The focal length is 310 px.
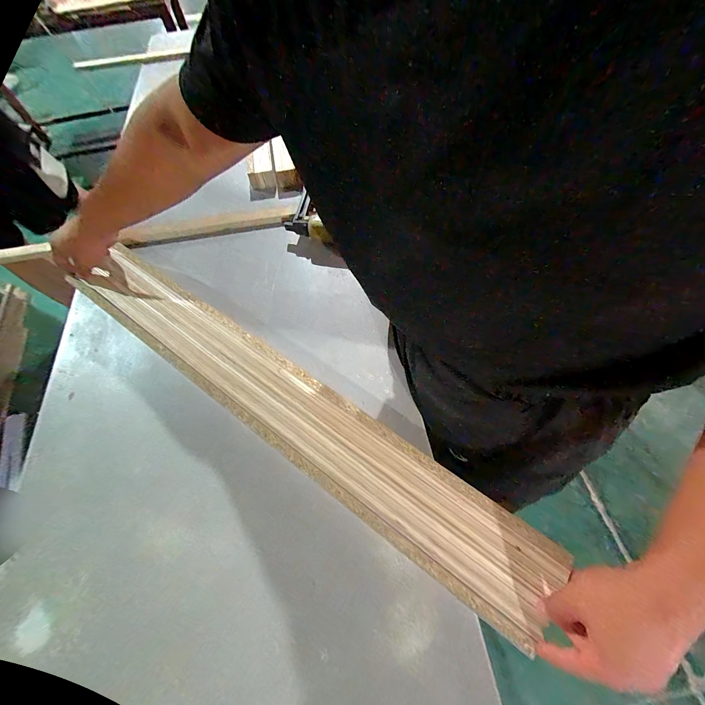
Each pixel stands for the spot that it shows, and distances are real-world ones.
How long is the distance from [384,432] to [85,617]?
427 mm

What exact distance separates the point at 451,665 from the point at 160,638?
13.43 inches

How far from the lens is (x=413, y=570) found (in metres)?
0.399

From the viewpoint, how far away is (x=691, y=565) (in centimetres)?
25.0

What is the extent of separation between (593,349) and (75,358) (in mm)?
754

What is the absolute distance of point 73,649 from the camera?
35.9 cm

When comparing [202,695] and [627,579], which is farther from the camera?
[202,695]

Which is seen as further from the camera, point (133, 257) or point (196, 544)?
point (133, 257)

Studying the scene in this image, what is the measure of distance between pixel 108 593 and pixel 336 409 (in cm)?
35.9

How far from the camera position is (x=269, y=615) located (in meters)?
0.386

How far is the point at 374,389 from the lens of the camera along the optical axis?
49.9 centimetres

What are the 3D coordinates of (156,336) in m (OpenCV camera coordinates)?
(-0.319, -0.026, 0.502)

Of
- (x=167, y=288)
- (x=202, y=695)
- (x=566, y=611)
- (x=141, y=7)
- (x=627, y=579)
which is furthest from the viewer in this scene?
(x=141, y=7)

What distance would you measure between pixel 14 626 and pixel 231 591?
25.7 centimetres

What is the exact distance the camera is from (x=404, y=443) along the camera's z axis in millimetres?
422

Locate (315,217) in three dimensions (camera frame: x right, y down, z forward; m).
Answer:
(-0.072, -0.266, 0.610)

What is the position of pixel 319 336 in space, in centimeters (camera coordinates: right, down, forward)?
(-6.0, -2.9, 56.7)

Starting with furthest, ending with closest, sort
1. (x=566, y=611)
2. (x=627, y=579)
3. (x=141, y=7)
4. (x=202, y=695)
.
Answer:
(x=141, y=7), (x=202, y=695), (x=566, y=611), (x=627, y=579)

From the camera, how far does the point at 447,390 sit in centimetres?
39.1

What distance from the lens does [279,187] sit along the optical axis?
0.707 metres

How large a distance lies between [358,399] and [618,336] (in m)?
0.328

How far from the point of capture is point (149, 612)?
377 mm

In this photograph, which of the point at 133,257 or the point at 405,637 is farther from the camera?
the point at 133,257
